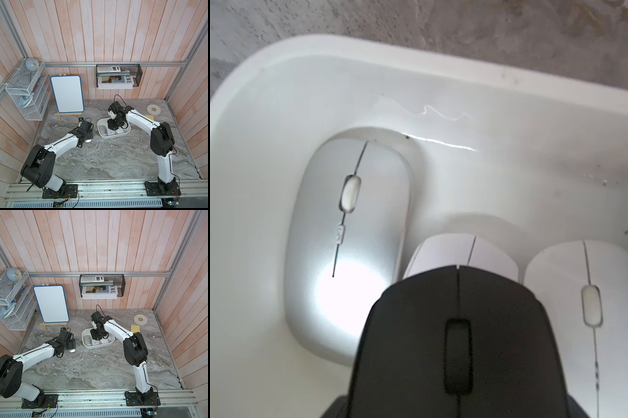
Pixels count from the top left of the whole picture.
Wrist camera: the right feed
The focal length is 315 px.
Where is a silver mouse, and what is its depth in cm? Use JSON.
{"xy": [349, 241], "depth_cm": 14.9}
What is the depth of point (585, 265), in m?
0.14
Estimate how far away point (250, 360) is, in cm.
14.9
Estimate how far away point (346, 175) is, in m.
0.15
